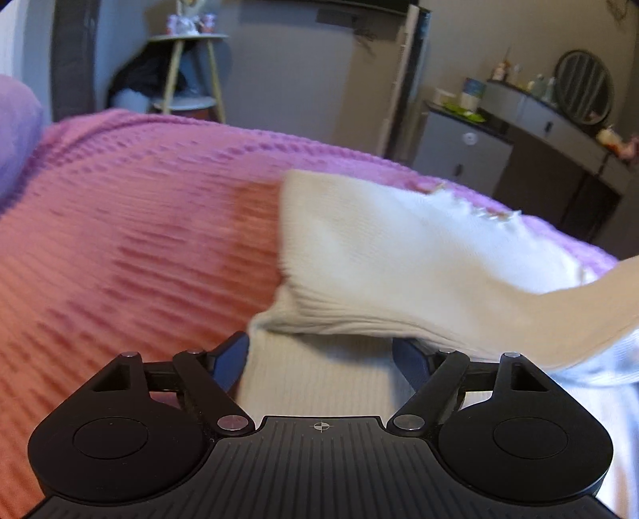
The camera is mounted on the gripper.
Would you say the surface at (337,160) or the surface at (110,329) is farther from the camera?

The surface at (337,160).

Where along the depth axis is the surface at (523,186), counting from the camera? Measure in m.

About 1.357 meters.

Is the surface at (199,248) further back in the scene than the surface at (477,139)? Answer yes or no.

No.

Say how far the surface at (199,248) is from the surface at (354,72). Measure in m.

About 1.590 meters.

